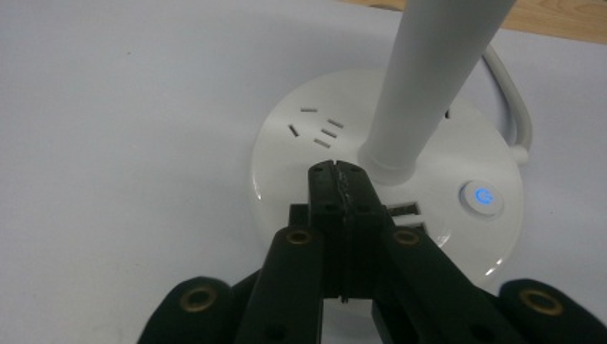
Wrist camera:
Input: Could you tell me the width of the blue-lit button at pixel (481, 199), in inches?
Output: 0.6 inches.
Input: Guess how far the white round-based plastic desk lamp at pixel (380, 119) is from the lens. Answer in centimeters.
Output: 11.0 centimeters.
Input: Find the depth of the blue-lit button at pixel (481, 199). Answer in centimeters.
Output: 12.3 centimeters.
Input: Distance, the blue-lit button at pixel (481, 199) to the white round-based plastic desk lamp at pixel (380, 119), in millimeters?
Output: 54 millimeters.
